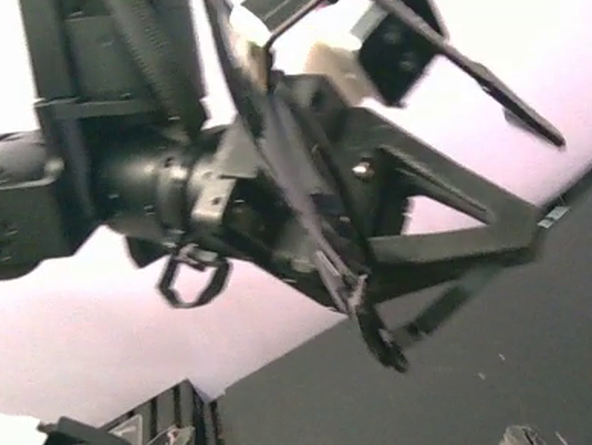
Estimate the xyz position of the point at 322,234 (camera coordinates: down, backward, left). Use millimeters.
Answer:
(4, -205, -9)

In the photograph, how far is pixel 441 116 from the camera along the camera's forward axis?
0.716 meters

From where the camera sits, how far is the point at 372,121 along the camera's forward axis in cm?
22.2

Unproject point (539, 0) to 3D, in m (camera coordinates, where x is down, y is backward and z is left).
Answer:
(-0.266, -0.711, -0.292)

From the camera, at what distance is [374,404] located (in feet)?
1.693

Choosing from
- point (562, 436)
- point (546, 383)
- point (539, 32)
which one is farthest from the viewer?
point (539, 32)

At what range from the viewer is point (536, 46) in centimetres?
72.2

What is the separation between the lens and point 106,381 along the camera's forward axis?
2.303 ft

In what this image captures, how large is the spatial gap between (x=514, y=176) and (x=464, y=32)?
7.52 inches

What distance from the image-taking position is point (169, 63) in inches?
9.85

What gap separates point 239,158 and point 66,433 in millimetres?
266

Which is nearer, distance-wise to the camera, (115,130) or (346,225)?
(346,225)

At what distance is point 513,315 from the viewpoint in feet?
1.739

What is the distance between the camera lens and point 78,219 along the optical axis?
277mm

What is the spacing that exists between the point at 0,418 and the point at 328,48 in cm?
30.6

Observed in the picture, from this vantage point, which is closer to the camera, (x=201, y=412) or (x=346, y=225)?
(x=346, y=225)

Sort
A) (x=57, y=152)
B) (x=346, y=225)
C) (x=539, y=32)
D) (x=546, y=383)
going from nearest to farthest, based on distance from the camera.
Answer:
1. (x=346, y=225)
2. (x=57, y=152)
3. (x=546, y=383)
4. (x=539, y=32)

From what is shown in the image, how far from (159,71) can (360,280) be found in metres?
0.120

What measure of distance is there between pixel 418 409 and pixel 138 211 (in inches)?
12.32

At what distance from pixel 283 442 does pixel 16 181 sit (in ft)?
1.165

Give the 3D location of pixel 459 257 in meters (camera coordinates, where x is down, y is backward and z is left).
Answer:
(0.012, -0.195, -0.054)

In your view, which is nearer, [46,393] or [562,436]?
[562,436]

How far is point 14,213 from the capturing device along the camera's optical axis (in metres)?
0.266
